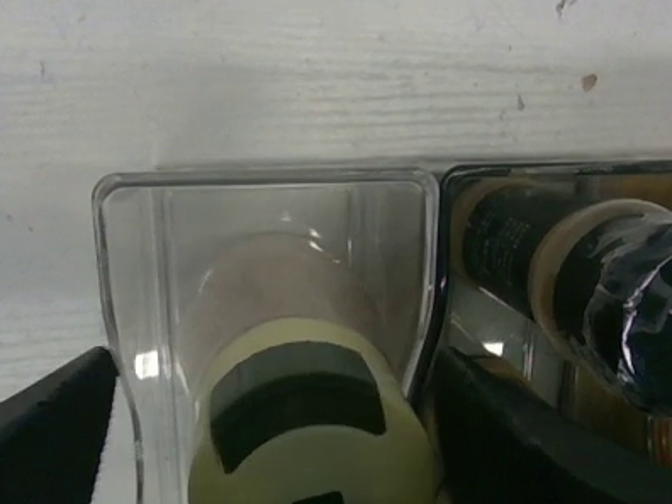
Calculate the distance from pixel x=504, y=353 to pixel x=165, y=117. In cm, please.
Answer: 14.2 centimeters
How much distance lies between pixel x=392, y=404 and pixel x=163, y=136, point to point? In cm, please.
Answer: 12.5 centimeters
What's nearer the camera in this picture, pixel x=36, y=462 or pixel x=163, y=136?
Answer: Pixel x=36, y=462
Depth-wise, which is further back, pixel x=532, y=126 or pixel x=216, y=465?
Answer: Pixel x=532, y=126
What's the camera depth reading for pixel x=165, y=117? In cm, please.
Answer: 20.6 centimeters
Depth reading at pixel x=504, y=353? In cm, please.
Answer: 24.0 centimeters
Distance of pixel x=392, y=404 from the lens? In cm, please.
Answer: 12.0 centimeters
